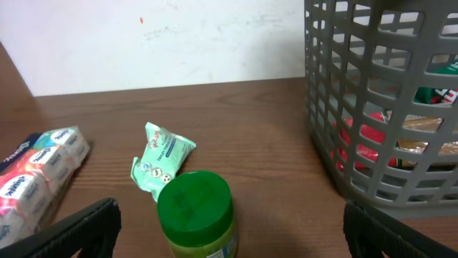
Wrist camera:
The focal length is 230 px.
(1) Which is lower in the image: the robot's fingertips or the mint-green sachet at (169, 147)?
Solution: the robot's fingertips
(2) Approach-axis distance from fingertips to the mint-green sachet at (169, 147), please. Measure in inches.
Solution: approx. 9 inches
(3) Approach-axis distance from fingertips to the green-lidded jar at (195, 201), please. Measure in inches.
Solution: approx. 3 inches
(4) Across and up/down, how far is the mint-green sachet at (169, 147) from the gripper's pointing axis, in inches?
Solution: left 3 inches, down 4 inches
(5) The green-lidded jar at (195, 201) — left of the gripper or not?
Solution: yes
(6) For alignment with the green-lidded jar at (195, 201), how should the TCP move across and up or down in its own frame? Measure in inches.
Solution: left 1 inch, down 3 inches
